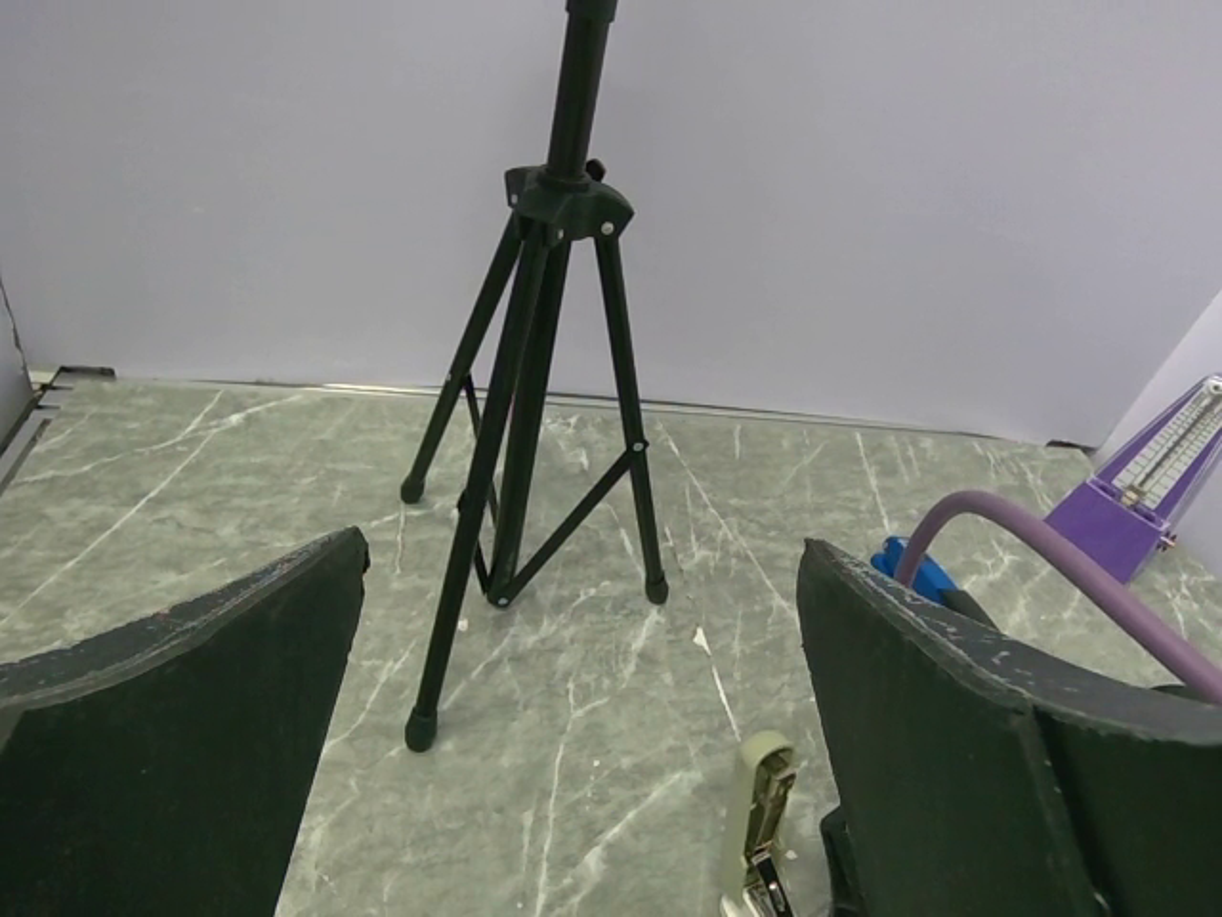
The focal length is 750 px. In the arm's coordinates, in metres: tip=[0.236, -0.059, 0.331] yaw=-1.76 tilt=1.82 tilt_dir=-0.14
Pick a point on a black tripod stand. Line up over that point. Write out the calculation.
Black tripod stand: at (562, 205)
Where the gripper would land: below the picture
Gap right in the picture ≈ -0.016 m
Gap up in the picture ≈ 0.248 m
Picture right, in the arm's axes = (cos(yaw), sin(yaw)) = (cos(-1.76), sin(-1.76)) = (-0.188, -0.982)
Picture up, in the arm's axes = (-sin(yaw), cos(yaw)) = (0.982, -0.188)
Move = gap right × picture right + gap up × picture up = -0.016 × (-0.188, -0.982) + 0.248 × (0.982, -0.188) = (0.247, -0.031) m
Target = tip + move = (0.236, -0.059) + (0.247, -0.031) = (0.483, -0.090) m
Length of the move = √(0.247² + (-0.031)²) = 0.249 m
Already lined up (within 0.02 m)? 0.249 ≥ 0.02, so no
